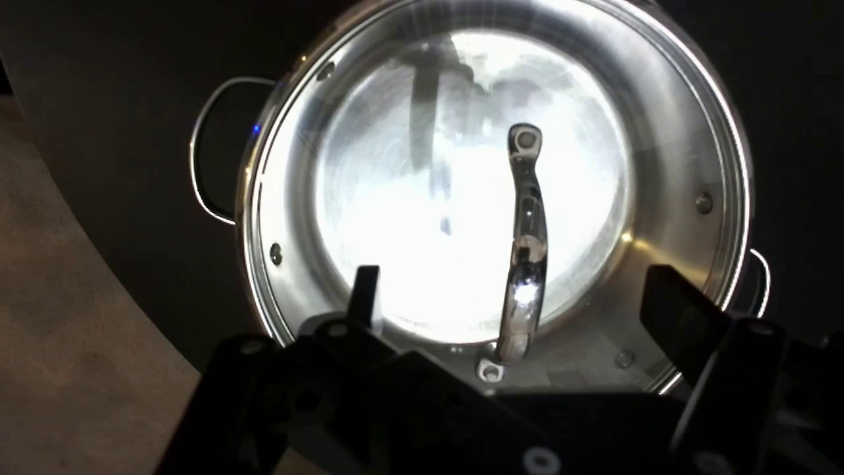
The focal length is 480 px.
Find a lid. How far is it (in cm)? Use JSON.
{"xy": [388, 183], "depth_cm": 34.1}
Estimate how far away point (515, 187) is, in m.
0.190
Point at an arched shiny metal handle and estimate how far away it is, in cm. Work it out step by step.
Location: (529, 251)
Endpoints: (518, 360), (532, 125)
Size in pixels = sqrt((532 - 518)^2 + (360 - 125)^2) = 235 px
True size: about 9.6 cm
Depth = focal length * true size / size in pixels = 480 * 9.6 / 235 = 19.6 cm
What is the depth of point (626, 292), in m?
0.330
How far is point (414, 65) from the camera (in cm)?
31.7
